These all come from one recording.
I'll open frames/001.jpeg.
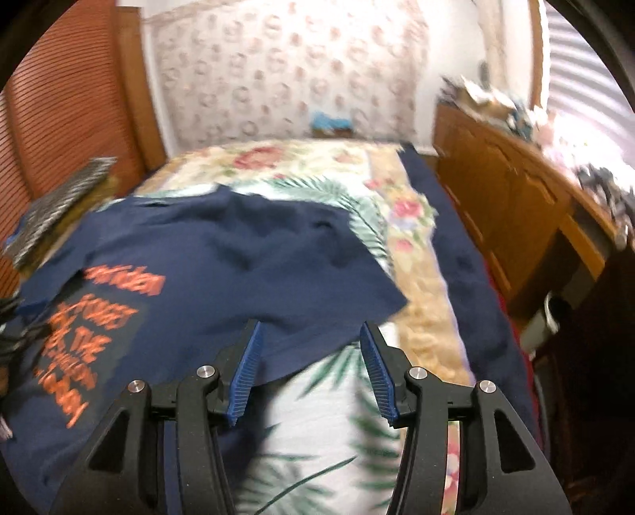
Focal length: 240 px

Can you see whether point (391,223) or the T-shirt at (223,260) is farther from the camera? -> point (391,223)
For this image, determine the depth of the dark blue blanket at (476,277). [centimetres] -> 51.5 centimetres
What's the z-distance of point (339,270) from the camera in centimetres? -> 20.2 centimetres
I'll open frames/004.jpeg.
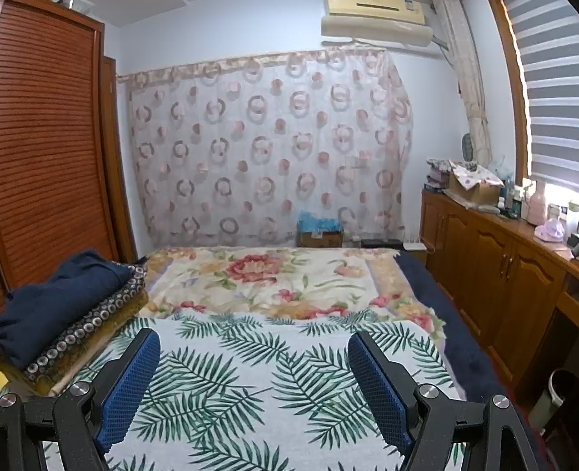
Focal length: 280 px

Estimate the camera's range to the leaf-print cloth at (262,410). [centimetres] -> 28.9 centimetres
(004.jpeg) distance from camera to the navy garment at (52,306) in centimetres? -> 31.2 centimetres
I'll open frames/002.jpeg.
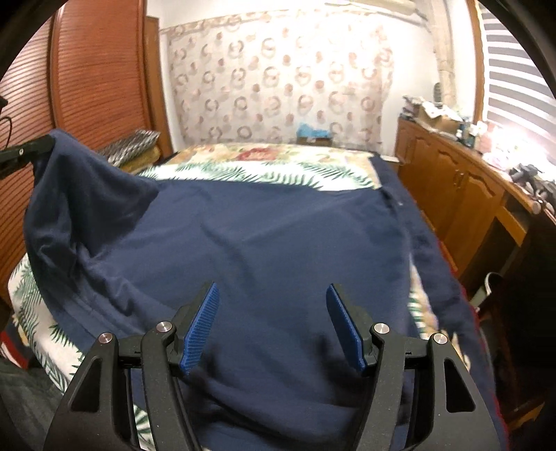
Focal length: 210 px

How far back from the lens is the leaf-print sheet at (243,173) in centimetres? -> 39.6 centimetres
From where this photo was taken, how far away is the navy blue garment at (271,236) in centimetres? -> 22.0 centimetres
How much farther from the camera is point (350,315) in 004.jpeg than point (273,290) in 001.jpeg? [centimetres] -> 74.6 centimetres
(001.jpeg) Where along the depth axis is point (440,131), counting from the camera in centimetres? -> 159.9 centimetres
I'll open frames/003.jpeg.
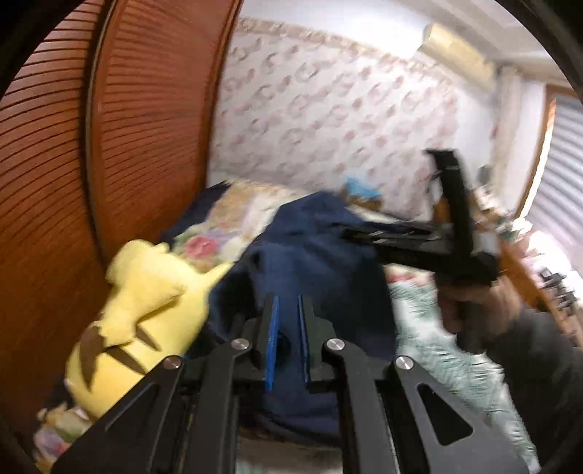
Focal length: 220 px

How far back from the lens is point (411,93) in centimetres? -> 145.6 centimetres
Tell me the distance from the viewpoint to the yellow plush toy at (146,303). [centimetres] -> 29.0 centimetres
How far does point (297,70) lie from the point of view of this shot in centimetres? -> 147.7 centimetres
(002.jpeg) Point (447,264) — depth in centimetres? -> 49.7 centimetres
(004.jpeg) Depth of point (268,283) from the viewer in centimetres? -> 118.9 centimetres
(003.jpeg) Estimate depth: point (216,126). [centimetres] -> 175.9 centimetres
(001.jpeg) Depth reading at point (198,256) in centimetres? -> 23.4 centimetres
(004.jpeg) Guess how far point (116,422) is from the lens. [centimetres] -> 5.8 centimetres
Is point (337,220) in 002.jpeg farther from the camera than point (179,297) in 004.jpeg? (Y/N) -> N
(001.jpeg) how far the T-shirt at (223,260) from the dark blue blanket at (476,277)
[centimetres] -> 58.2 centimetres
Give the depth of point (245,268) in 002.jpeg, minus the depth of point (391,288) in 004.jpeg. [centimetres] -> -91.7 centimetres
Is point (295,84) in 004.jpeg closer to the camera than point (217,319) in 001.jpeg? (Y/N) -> N
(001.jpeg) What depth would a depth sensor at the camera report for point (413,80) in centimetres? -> 140.6 centimetres
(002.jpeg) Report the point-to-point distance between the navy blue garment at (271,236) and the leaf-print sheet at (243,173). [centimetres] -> 21.6 centimetres
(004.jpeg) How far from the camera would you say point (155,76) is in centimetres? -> 185.9 centimetres
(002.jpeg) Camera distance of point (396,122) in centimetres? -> 171.1 centimetres
